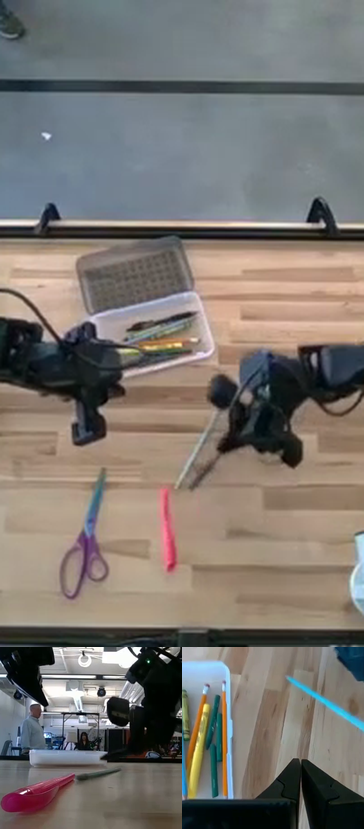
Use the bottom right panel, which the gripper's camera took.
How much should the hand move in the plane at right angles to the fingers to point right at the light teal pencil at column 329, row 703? For the TCP to aim directly at the light teal pencil at column 329, row 703, the required in-plane correction is 5.9 centimetres right and 1.8 centimetres up.
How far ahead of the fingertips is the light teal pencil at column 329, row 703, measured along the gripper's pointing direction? For the fingertips to be even with the light teal pencil at column 329, row 703, the arm must advance 18.0 centimetres.
